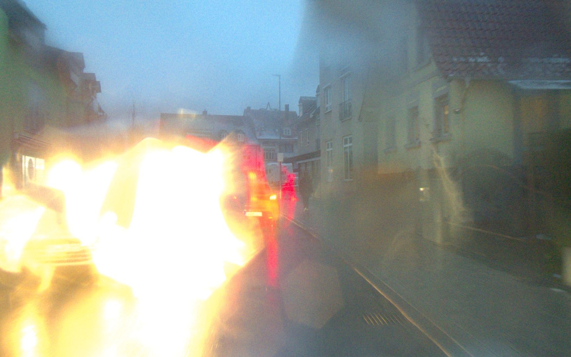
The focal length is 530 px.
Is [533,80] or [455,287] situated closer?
[455,287]

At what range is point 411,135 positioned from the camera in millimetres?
18168

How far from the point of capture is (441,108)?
15950 mm

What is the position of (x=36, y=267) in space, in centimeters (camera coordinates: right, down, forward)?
(-377, 129, 812)

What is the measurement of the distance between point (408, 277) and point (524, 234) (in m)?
1.96

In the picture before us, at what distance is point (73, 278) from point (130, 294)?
91cm

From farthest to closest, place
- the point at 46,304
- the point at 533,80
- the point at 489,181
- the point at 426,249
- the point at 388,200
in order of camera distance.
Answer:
1. the point at 388,200
2. the point at 533,80
3. the point at 489,181
4. the point at 426,249
5. the point at 46,304

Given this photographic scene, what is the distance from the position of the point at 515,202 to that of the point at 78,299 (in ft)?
36.1

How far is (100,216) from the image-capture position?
857 centimetres

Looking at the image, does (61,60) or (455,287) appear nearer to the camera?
(455,287)

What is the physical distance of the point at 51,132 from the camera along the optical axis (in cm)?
2989

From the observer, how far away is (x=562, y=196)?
7.40 meters

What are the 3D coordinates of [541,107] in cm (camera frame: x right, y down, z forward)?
(712, -187, 1473)

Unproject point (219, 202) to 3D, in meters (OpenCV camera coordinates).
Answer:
(-1.92, 0.66, 15.66)

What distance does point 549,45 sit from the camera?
14999 millimetres

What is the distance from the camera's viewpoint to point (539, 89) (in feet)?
47.4

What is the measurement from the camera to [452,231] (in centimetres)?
1142

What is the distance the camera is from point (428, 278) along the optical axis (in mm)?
7876

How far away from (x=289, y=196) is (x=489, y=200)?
18.5 feet

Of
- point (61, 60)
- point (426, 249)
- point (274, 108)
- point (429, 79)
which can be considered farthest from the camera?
point (274, 108)

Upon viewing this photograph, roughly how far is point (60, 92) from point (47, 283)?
26710 millimetres

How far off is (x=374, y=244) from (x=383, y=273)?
3.32 m

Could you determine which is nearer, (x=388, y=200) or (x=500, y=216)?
(x=500, y=216)
